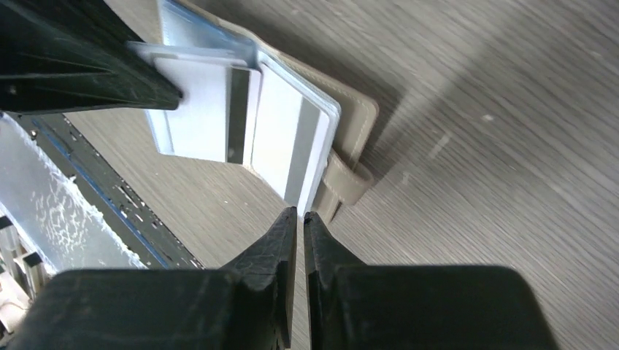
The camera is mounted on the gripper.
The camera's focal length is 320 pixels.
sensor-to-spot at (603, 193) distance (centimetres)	13.3
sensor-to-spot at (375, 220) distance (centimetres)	19.9
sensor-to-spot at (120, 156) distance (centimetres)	33.8
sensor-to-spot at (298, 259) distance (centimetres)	25.2
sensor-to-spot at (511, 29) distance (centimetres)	12.7
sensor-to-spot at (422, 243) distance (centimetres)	18.8
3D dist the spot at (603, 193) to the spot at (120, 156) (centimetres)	38.7
